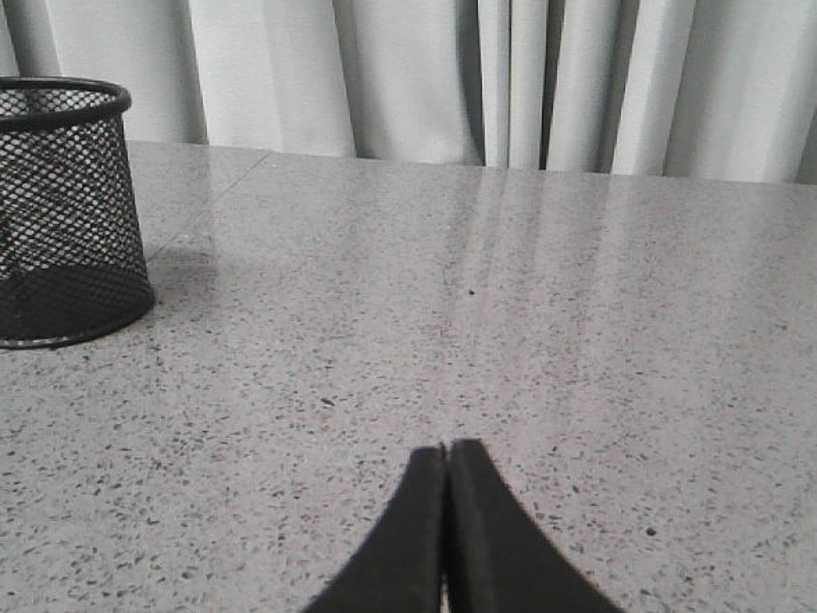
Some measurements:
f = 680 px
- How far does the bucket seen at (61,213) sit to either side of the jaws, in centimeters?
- Left by 15.3 centimeters
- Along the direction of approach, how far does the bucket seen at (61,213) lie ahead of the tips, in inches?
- Roughly 6.8 inches
